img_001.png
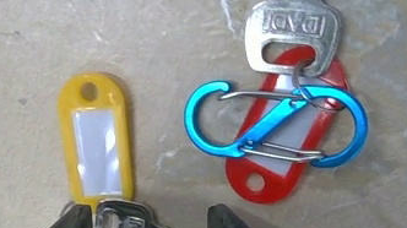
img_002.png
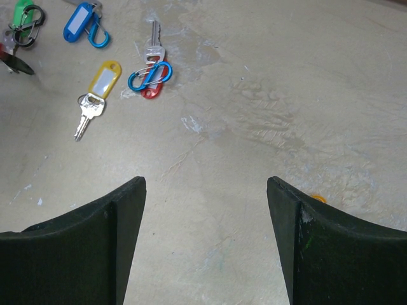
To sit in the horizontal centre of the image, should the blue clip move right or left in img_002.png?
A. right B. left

A

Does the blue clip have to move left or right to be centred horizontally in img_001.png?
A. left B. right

A

